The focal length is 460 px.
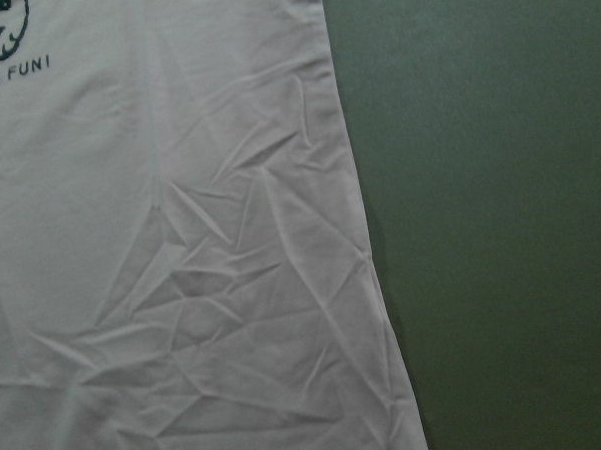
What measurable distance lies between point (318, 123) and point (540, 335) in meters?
0.152

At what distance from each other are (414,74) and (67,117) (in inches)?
8.48

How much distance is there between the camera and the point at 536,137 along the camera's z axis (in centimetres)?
22.4

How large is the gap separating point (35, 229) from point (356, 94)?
20.7cm

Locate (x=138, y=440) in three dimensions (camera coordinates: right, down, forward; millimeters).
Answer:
(-82, 109, 236)

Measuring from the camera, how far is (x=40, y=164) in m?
0.291

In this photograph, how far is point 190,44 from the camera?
0.939 ft

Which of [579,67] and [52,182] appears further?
[52,182]

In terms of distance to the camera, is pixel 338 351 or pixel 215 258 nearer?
pixel 338 351

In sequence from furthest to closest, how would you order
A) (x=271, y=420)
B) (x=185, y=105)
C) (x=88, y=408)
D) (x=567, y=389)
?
(x=185, y=105)
(x=88, y=408)
(x=271, y=420)
(x=567, y=389)

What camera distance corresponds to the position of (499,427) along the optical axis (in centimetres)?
20.0

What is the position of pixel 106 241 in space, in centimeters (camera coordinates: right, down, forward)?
(-11.1, 1.0, 26.6)

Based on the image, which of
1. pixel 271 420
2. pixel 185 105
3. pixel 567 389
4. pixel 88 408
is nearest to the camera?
pixel 567 389

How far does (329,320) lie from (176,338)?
8.2 cm

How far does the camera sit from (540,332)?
205 mm

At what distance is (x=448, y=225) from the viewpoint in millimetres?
225

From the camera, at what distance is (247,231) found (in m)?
0.248

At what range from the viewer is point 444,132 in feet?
0.773

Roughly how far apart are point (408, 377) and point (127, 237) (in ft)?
0.554

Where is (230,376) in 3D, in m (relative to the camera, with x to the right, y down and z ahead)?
(-0.035, 0.076, 0.233)

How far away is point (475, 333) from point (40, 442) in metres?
0.232

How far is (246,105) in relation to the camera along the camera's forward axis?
0.874 feet

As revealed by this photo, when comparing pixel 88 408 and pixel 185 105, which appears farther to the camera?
pixel 185 105
